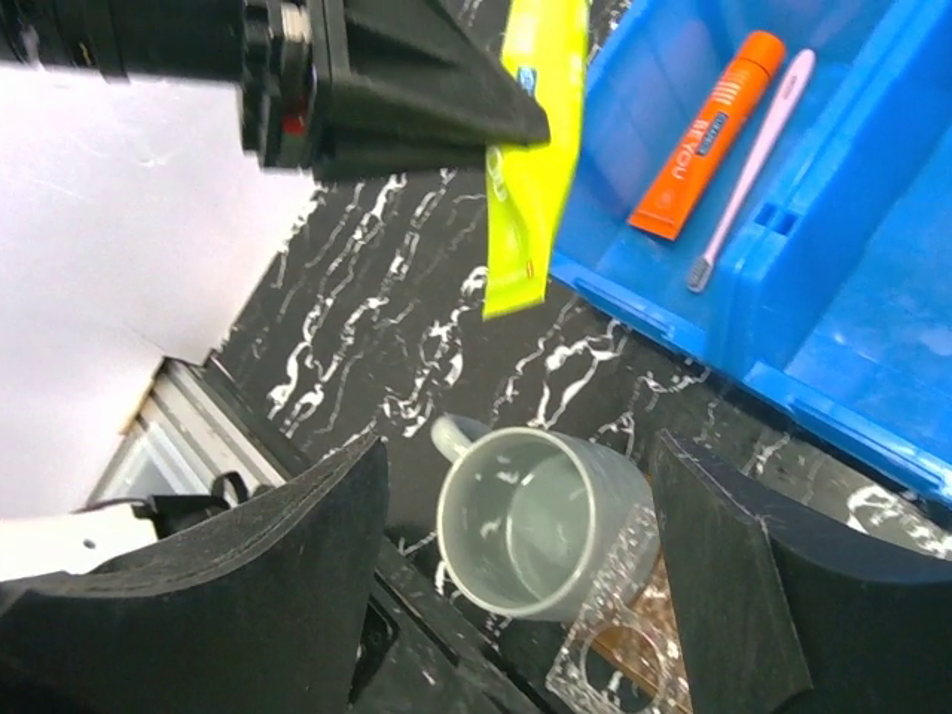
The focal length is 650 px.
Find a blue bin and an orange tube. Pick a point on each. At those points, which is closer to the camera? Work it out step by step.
Blue bin: pixel (928, 304), depth ≈ 35.7 cm
Orange tube: pixel (670, 200), depth ≈ 43.6 cm
Compare the depths: 35.7 < 43.6
Answer: blue bin
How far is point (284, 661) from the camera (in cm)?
8.5
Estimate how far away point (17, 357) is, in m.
0.581
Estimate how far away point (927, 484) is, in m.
0.293
